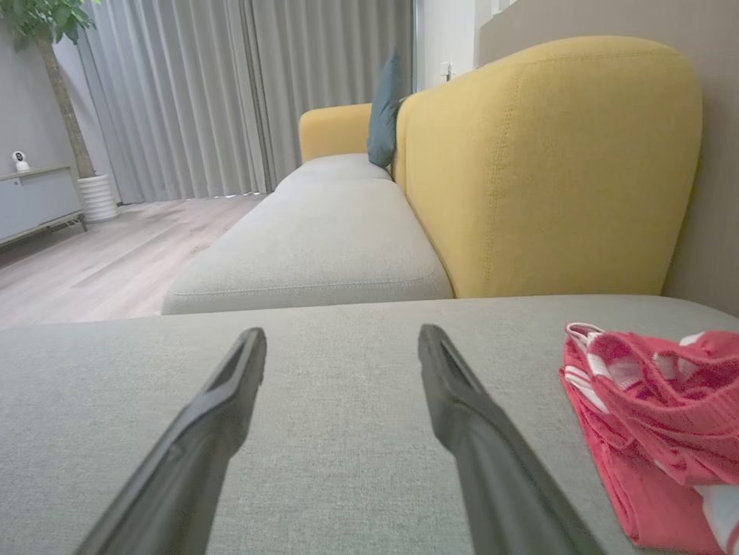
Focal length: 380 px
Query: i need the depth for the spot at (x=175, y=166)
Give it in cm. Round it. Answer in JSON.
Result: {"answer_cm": 367}
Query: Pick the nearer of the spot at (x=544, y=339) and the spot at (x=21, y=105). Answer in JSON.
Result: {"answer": "spot at (x=544, y=339)"}
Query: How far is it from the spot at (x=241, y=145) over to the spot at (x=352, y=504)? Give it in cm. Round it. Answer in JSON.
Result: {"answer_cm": 387}
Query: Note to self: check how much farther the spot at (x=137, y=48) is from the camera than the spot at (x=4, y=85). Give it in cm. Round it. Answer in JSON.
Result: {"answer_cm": 86}
